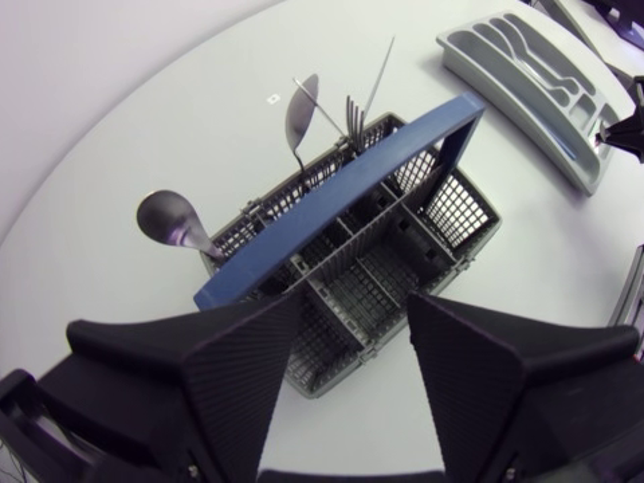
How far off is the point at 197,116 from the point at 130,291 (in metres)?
0.29

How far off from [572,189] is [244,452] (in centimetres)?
52.2

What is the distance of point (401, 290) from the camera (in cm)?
32.4

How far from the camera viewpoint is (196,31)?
48.0 cm

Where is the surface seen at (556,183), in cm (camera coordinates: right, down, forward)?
(35.8, -8.5, 36.1)

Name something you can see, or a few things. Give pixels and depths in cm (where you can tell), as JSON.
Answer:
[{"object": "knife", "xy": [381, 73]}, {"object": "fork", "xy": [358, 114]}, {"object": "spoon", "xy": [167, 218], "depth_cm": 18.9}]

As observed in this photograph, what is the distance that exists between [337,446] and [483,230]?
27.9cm

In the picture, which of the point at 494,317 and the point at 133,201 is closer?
the point at 494,317

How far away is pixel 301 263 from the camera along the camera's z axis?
0.25m

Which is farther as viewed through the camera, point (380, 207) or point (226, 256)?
point (380, 207)

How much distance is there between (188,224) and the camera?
208 mm

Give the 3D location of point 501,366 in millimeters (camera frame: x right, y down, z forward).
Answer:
(33, 25, 48)

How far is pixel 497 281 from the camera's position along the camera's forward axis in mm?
330

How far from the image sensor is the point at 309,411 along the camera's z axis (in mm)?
303

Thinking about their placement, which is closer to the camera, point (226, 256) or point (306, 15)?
point (226, 256)

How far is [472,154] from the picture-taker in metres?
0.38

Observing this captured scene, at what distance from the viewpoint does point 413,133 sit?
146 mm

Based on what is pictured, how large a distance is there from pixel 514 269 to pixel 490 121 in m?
0.24
